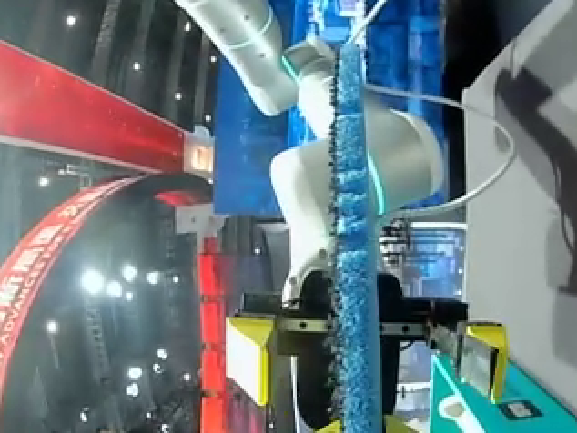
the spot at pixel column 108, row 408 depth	508.0cm.
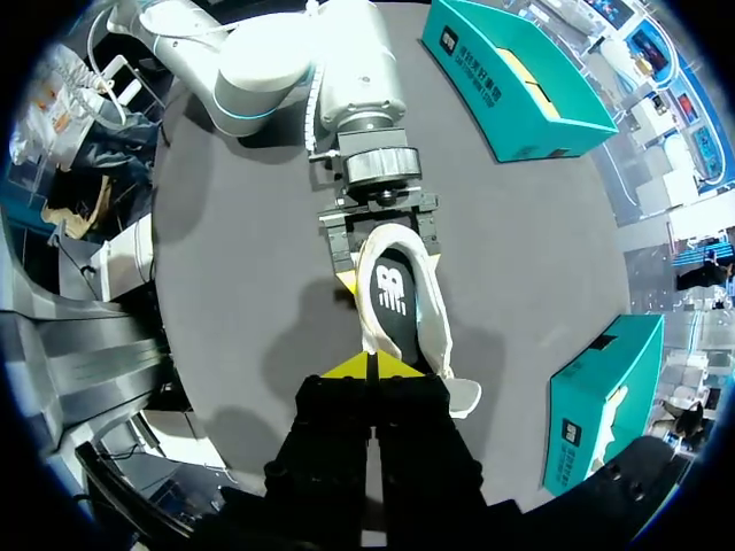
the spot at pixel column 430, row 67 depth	36.7cm.
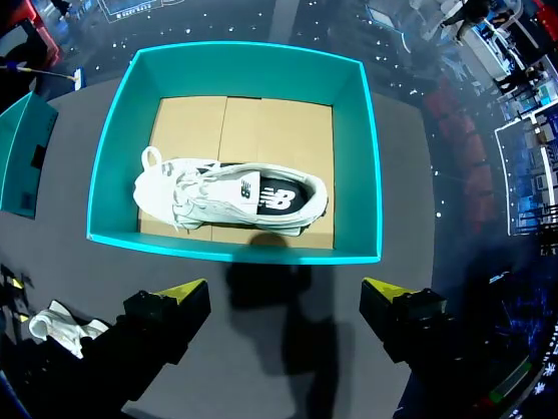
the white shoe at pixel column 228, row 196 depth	25.3cm.
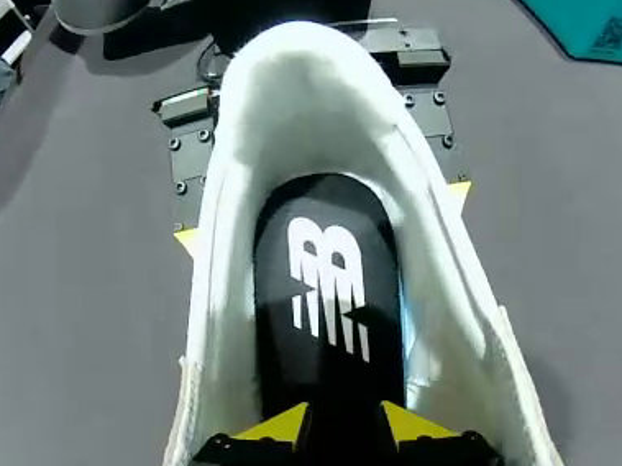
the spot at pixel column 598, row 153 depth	18.3cm.
